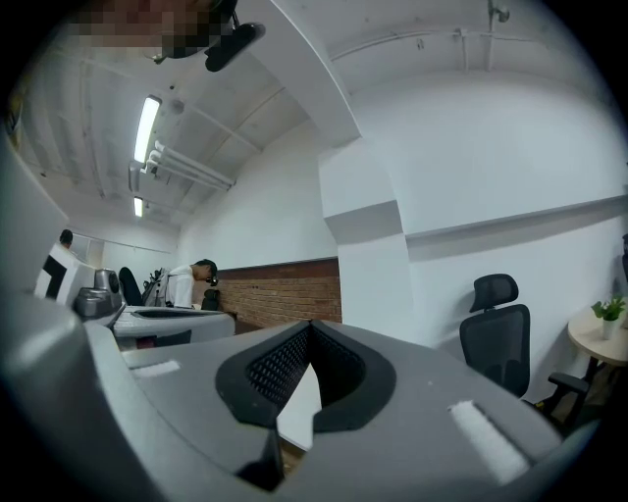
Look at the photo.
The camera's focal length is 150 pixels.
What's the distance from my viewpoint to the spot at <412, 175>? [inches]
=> 30.9 in or so.
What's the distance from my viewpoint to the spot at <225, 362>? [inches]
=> 1.9 in or so.
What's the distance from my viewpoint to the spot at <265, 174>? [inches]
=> 67.3 in or so.
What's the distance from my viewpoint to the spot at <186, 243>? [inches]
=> 131.8 in or so.
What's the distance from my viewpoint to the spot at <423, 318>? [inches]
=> 29.9 in or so.
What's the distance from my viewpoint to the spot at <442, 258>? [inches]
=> 29.9 in or so.
